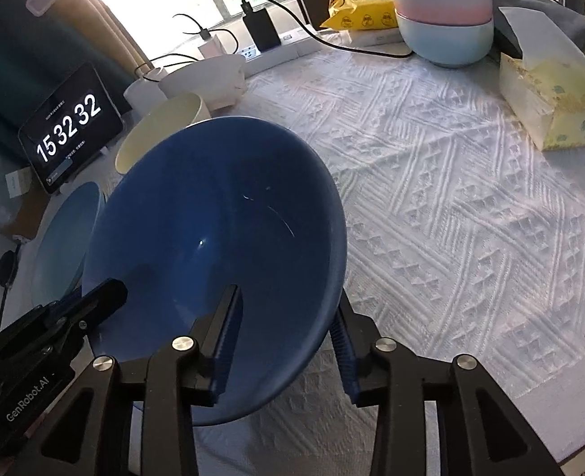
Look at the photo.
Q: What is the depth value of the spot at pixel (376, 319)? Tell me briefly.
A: It's 16.1 cm away.
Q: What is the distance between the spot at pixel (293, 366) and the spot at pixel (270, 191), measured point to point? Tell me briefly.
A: approx 10.6 cm
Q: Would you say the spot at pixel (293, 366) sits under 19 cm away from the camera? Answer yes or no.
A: Yes.
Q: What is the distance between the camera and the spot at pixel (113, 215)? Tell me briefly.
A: 16.1 cm or so.
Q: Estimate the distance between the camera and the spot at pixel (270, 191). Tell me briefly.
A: Looks like 16.4 cm.
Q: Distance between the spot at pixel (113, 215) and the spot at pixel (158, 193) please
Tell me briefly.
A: ~3.6 cm
